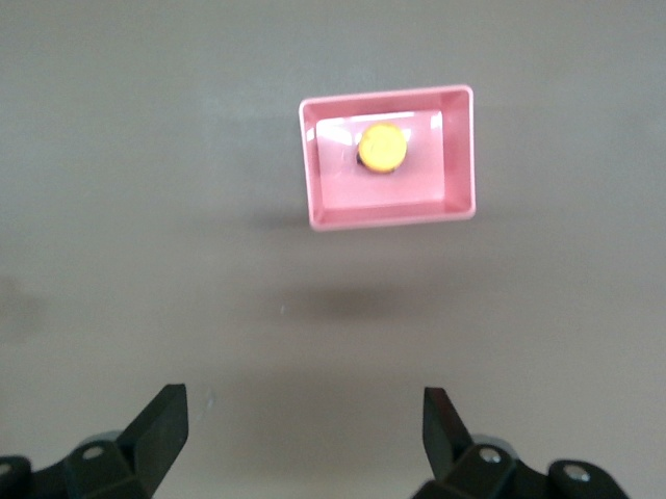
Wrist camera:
<question>Set the gripper width for the yellow button at (x=382, y=146): how wide is it, in cm? No need to be exact. Leave out the unit.</question>
<answer>4</answer>
<question>which is nearer, the pink tray at (x=431, y=189) or the yellow button at (x=382, y=146)</question>
<answer>yellow button</answer>
